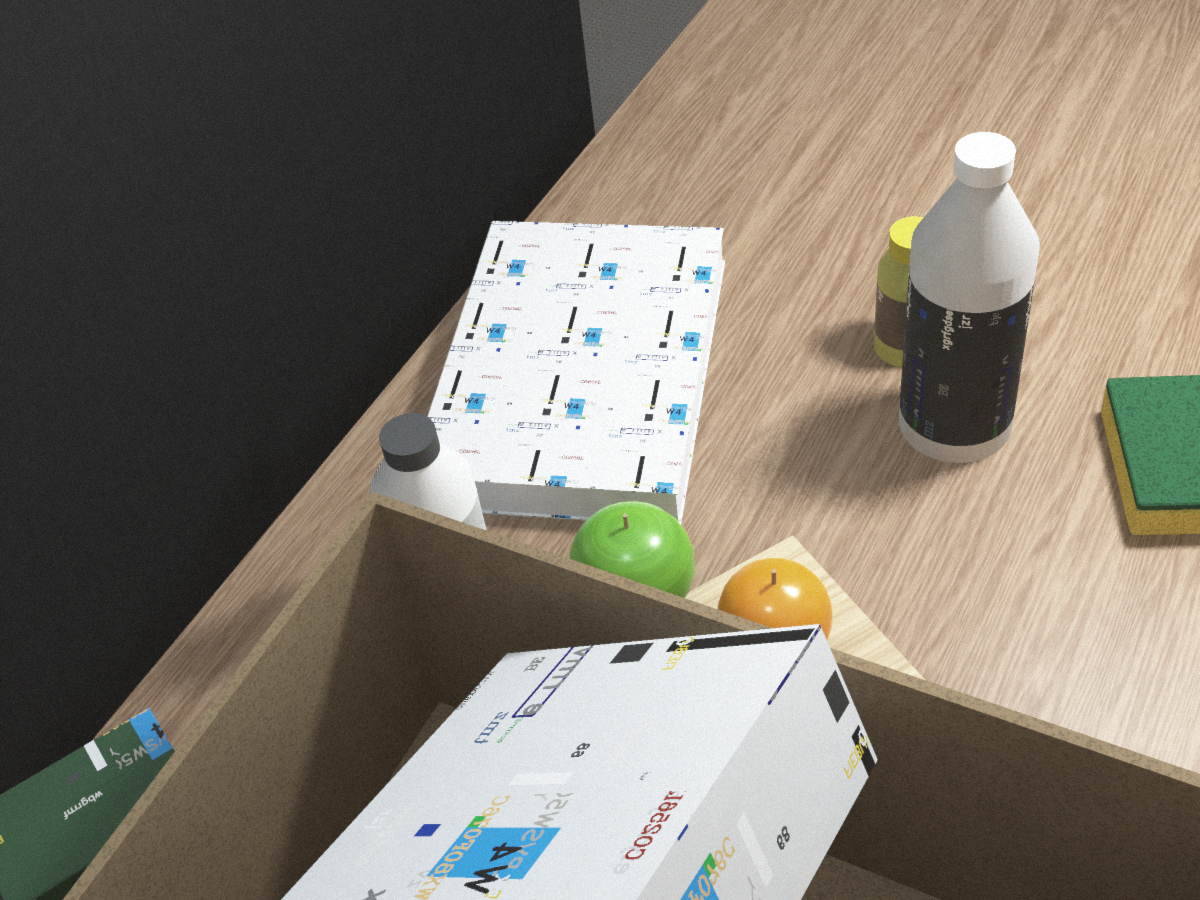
Looking at this photo, what's the depth of the book located at (581, 366)? Report lengths in cm. 94.2 cm
Looking at this photo, what's the depth of the point at (7, 889)? Report lengths in cm. 68.6 cm
Looking at this photo, what's the depth of the bottle located at (968, 309)? Report lengths in cm. 80.7 cm
Looking at this photo, what's the depth of the point at (1139, 232)? Report lengths in cm. 102.0 cm
Looking at this photo, what's the depth of the point at (634, 506)? Report lengths in cm. 81.9 cm
